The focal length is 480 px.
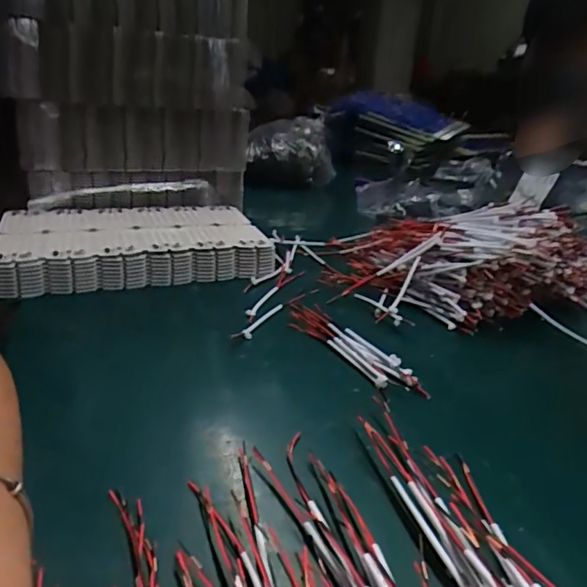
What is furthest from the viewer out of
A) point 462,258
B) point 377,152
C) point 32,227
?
point 377,152

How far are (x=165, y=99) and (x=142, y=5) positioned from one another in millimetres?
107

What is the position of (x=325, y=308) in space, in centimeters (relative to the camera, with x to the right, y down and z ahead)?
(3.4, 1.6, 51.6)

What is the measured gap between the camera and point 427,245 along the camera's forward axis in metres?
0.518

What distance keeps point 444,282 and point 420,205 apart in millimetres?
300

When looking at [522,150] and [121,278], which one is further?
[522,150]

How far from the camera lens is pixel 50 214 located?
61.3cm

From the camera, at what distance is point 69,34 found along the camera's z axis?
559 mm

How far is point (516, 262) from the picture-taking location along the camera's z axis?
0.473m

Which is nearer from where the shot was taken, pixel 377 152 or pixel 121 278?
pixel 121 278

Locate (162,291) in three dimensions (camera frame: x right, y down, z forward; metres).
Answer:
(-0.141, -0.002, 0.519)

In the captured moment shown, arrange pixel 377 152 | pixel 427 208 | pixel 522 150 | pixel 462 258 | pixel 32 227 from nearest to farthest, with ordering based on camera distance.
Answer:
1. pixel 462 258
2. pixel 32 227
3. pixel 427 208
4. pixel 377 152
5. pixel 522 150

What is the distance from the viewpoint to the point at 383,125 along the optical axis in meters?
1.101

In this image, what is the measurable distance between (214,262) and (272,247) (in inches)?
3.01

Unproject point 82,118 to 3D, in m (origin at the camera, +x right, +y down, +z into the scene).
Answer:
(-0.262, -0.217, 0.603)

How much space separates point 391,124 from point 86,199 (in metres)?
0.723

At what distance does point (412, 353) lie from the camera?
1.587 feet

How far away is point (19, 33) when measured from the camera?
53.6cm

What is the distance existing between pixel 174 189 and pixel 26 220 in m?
0.189

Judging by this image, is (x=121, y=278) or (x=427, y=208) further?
(x=427, y=208)

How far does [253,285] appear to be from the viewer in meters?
0.555

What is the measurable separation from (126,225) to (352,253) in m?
0.288

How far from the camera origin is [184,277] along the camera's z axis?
1.776ft
